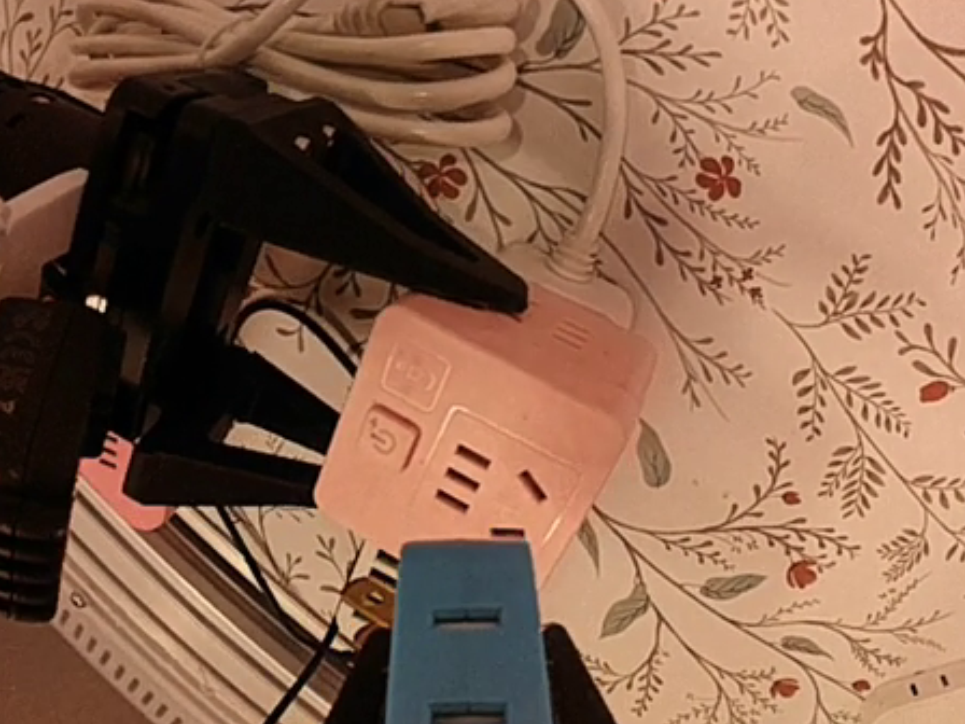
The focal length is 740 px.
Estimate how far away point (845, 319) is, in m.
0.210
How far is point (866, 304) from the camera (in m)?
0.207
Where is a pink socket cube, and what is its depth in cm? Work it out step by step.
Pixel: (485, 423)
Edges: (357, 379), (608, 473)
Size in pixels = √((608 - 357)² + (473 - 379)²) = 268 px
True size ≈ 6.0 cm
Depth = focal length × true size / size in pixels = 740 × 6.0 / 268 = 16.6 cm
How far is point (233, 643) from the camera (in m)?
0.316
